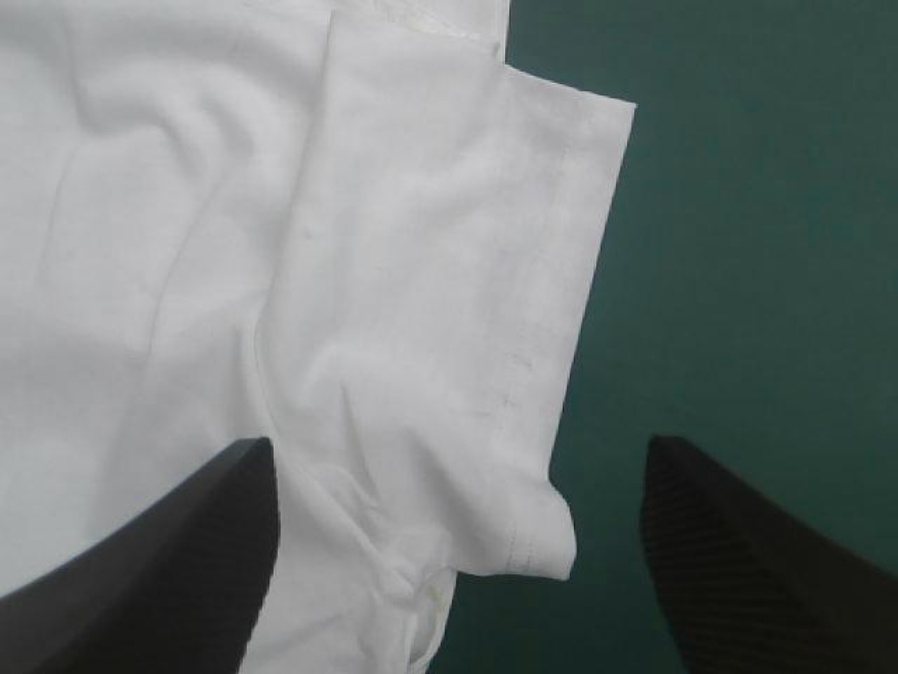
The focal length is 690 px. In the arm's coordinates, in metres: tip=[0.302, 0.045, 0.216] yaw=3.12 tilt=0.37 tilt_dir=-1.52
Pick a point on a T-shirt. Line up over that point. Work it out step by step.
T-shirt: pixel (306, 225)
Where the gripper would land: (459, 392)
Offset right in the picture ≈ -0.058 m
Offset up in the picture ≈ 0.060 m
Picture right, in the arm's axes = (cos(yaw), sin(yaw)) = (cos(3.12), sin(3.12)) = (-1.000, 0.022)
Picture up, in the arm's axes = (-sin(yaw), cos(yaw)) = (-0.022, -1.000)
Move = offset right × picture right + offset up × picture up = -0.058 × (-1.000, 0.022) + 0.060 × (-0.022, -1.000) = (0.057, -0.061) m
Target = tip + move = (0.302, 0.045) + (0.057, -0.061) = (0.359, -0.016) m
Distance to move = √(0.057² + (-0.061)²) = 0.083 m
Lined up to begin with (within 0.02 m)? 0.083 ≥ 0.02, so no
